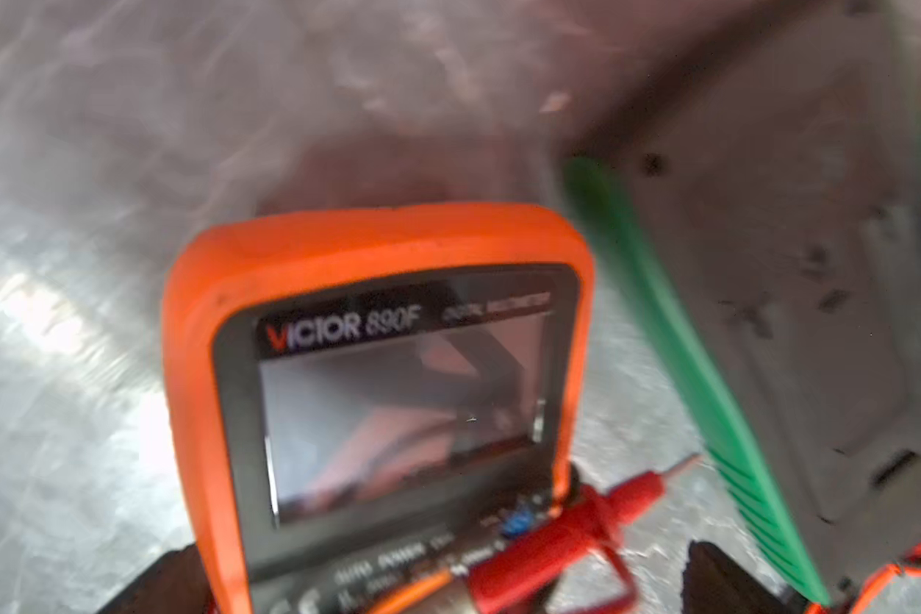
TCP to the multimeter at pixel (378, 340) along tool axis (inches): 0.5
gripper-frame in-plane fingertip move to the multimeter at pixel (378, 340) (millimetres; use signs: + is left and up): [11, 41]
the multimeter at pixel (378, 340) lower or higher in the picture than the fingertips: higher
